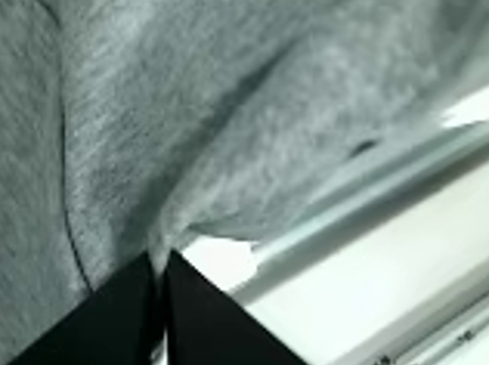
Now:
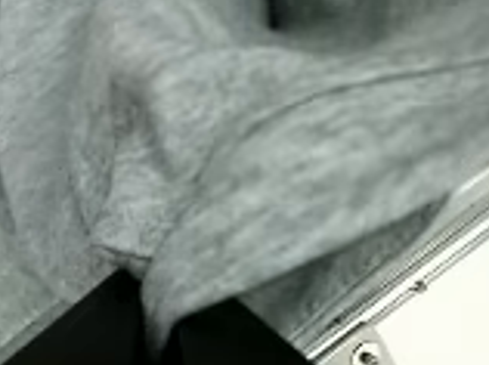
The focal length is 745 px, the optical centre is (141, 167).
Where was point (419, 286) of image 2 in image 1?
[467, 335]
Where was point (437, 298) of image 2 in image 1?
[480, 351]
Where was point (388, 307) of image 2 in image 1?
[440, 353]
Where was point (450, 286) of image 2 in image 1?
out of view
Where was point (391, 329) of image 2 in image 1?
out of view
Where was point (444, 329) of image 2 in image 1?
out of view
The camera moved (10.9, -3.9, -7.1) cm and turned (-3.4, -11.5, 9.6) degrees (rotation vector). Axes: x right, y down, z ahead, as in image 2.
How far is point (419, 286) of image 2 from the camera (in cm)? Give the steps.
In image 1: (467, 335)
Lens distortion: small
With the camera's turn undone = (467, 335) rotated by (3.4, 11.5, -9.6) degrees = (684, 231)
Parallax in x = 684 - 419 = 265 px
Pixels from centre = 684 - 141 = 543 px
Depth = (focal length * move right - pixels from centre * move ahead) / parallax = (745 * 10.9 - 543 * (-7.1)) / 265 = (8120.5 - (-3855.3)) / 265 = 11975.8 / 265 = 45.2 cm
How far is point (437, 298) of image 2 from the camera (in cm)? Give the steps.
In image 1: (480, 351)
Lens distortion: small
With the camera's turn undone = (480, 351) rotated by (3.4, 11.5, -9.6) degrees = (702, 246)
Parallax in x = 702 - 437 = 265 px
Pixels from centre = 702 - 141 = 561 px
Depth = (focal length * move right - pixels from centre * move ahead) / parallax = (745 * 10.9 - 561 * (-7.1)) / 265 = (8120.5 - (-3983.1)) / 265 = 12103.6 / 265 = 45.7 cm
